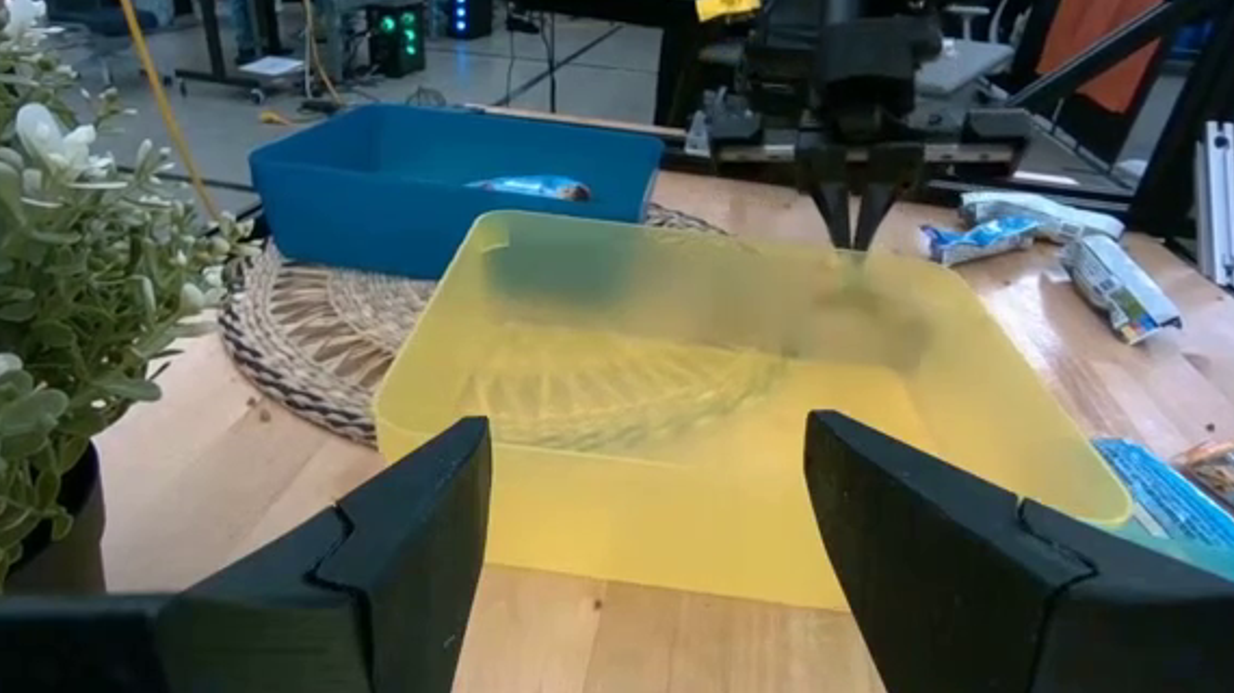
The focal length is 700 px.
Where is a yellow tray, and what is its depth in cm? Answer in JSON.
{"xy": [750, 414], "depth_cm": 36.7}
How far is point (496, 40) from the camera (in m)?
5.456
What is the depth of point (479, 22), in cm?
535.4
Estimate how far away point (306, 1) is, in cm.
444.8
